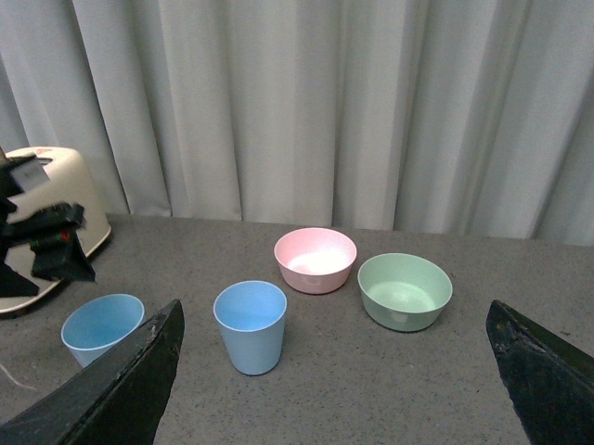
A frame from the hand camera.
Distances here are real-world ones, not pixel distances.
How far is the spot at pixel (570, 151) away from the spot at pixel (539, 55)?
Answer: 17.2 centimeters
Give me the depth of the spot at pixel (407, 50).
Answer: 52.5 centimeters
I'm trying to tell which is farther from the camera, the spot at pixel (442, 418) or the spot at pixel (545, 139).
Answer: The spot at pixel (545, 139)
